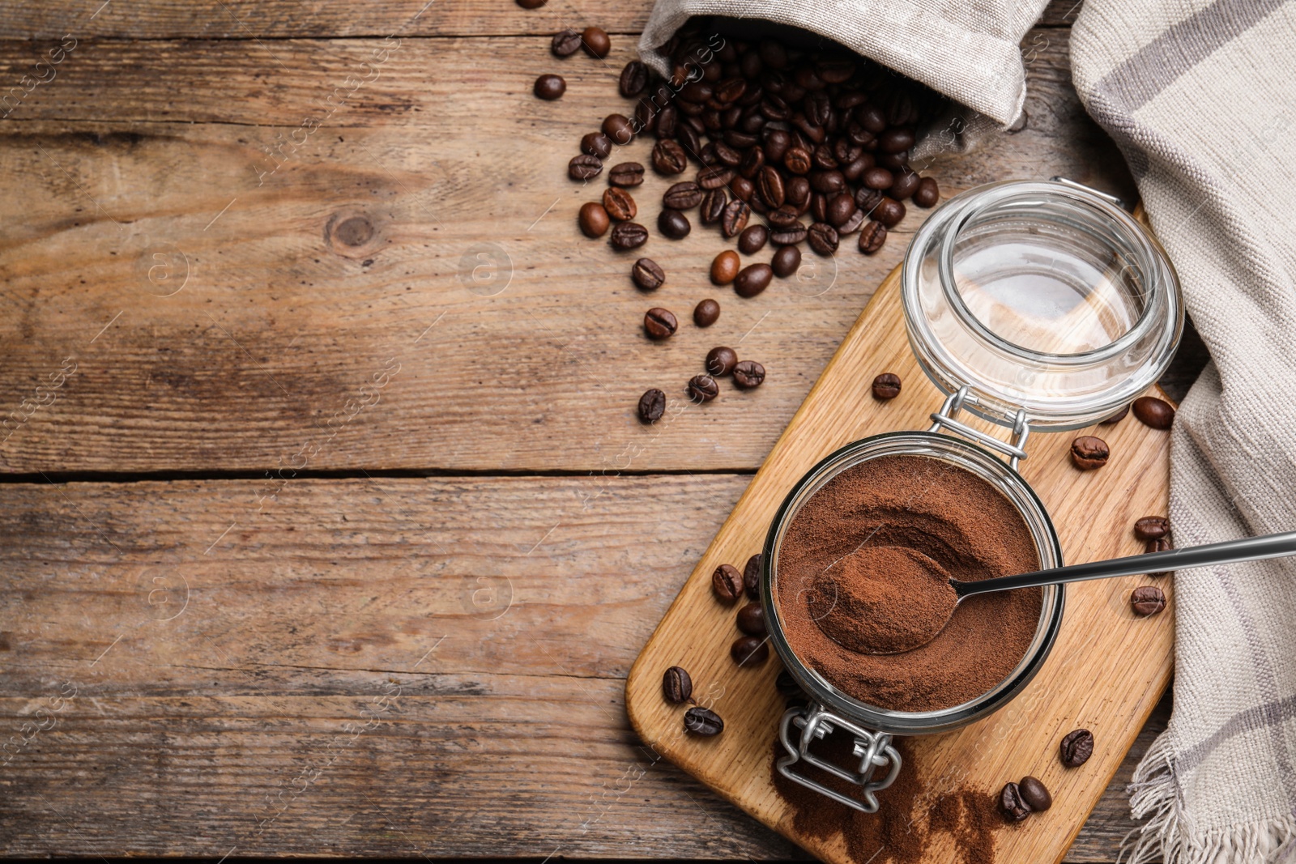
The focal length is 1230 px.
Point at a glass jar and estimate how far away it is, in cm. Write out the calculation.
Pixel: (1004, 364)
Endpoints: (818, 789), (1088, 188)
Size in pixels = √((1088 − 818)² + (789 − 188)²) = 659 px
Physical size ≈ 20.0 cm
Depth = focal length × physical size / size in pixels = 1230 × 20.0 / 659 = 37.3 cm
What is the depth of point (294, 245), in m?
0.441
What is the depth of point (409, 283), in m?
0.438
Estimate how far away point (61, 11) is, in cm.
45.2
